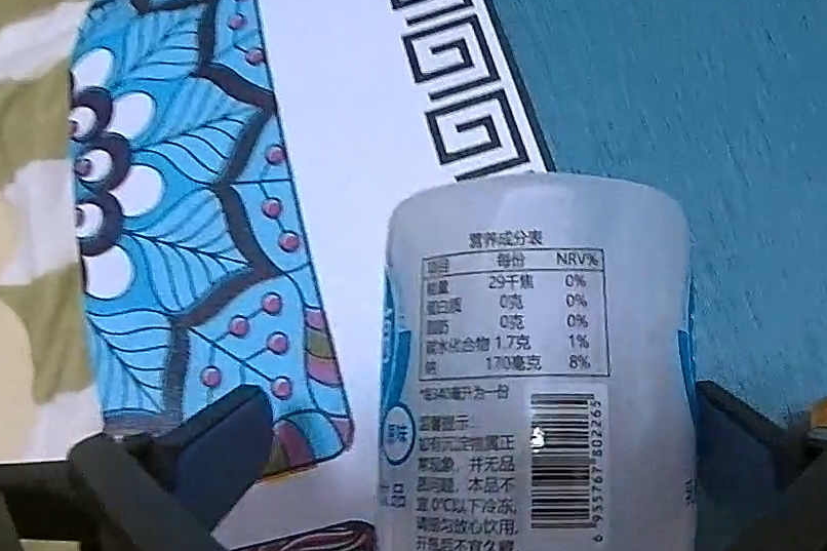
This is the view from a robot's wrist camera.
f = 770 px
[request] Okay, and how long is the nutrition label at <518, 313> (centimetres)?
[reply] Approx. 2.9 centimetres
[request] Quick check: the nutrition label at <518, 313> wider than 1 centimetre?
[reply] Yes
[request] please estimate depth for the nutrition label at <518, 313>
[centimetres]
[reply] Approx. 11.9 centimetres
